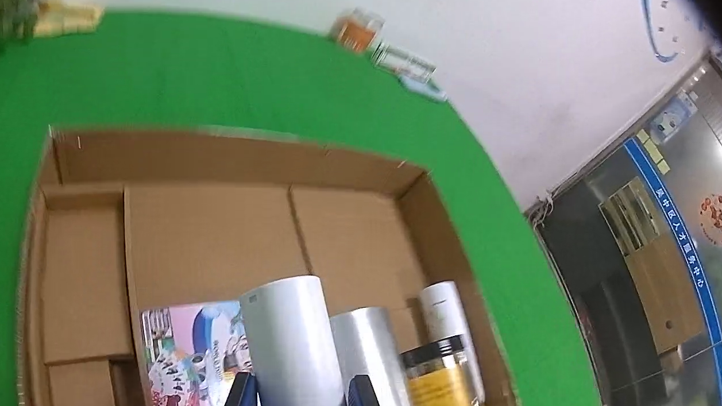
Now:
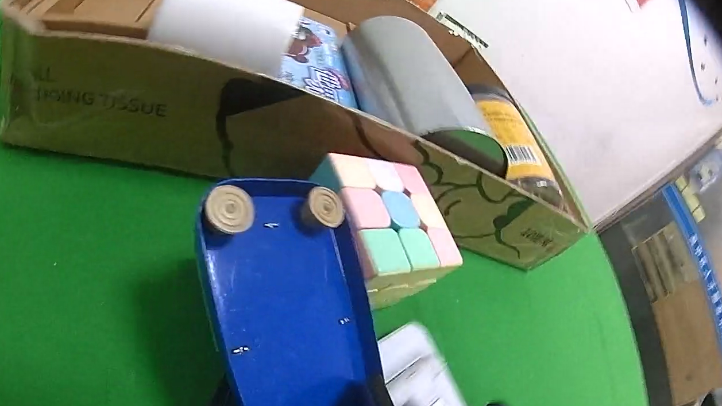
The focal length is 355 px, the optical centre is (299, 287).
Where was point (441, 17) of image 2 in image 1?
[381, 53]
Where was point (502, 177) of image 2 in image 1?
out of view
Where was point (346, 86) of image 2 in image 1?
out of view
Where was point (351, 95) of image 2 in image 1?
out of view
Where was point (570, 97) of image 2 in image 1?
[522, 88]
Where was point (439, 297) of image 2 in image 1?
out of view
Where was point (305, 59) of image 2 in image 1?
hidden
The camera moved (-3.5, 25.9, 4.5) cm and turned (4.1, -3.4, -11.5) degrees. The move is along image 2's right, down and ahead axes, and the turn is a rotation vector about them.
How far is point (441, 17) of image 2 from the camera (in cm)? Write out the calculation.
Same point in image 1: (381, 53)
Lens distortion: too large to triangulate
Depth ≈ 71.5 cm
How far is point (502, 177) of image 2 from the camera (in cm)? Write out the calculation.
Same point in image 1: out of view, so can't triangulate
Depth ≈ 19.4 cm
